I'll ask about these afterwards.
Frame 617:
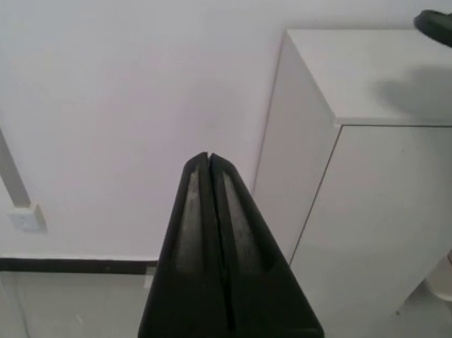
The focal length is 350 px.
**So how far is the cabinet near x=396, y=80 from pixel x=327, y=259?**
0.281 m

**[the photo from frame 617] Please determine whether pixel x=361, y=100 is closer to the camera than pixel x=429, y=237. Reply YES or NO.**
YES

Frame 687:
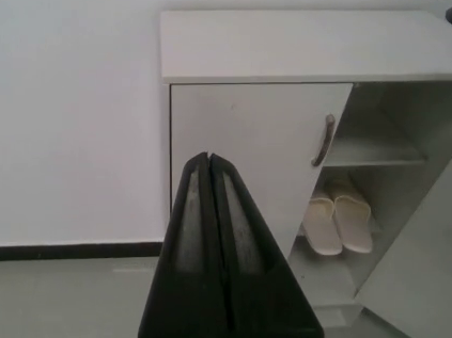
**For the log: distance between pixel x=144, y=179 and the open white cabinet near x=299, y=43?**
0.554 m

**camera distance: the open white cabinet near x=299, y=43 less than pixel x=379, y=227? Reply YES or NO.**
YES

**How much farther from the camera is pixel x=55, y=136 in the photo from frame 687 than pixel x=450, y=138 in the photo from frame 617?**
0.378 m

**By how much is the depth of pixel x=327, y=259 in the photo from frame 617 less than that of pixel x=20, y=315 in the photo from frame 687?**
0.377 m

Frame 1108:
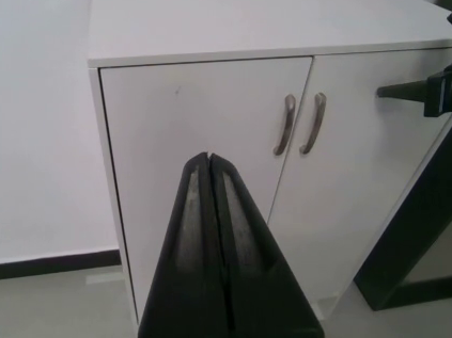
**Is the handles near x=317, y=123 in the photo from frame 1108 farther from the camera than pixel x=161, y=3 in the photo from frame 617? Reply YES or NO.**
NO

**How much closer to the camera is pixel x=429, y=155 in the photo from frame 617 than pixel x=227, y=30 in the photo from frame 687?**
0.129 m

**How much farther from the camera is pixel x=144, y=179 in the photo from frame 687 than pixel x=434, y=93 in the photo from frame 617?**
0.495 m

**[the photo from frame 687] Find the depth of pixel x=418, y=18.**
0.731 m

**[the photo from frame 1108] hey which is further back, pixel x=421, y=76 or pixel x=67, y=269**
pixel x=67, y=269

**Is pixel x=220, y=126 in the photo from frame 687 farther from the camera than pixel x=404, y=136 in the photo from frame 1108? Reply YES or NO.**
NO

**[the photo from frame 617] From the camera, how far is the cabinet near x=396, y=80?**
0.466 m

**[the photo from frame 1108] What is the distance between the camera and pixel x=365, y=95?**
0.503 m

